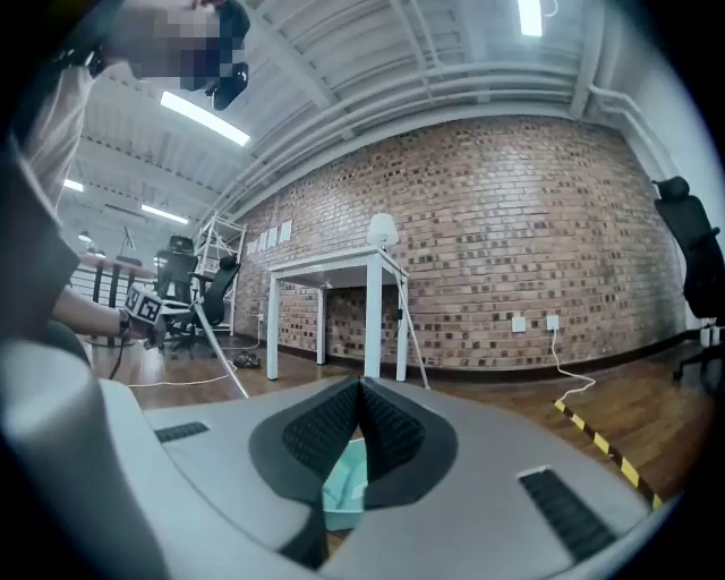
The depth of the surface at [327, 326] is 4.9 feet.
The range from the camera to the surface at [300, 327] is 5.4 feet.
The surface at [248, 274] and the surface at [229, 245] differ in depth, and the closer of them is the surface at [248, 274].
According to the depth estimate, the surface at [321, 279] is 3.6 feet from the camera.
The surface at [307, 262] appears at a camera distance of 2.9 feet.
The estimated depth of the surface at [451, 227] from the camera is 3.7 feet.
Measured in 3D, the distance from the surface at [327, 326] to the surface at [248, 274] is 5.7 feet.
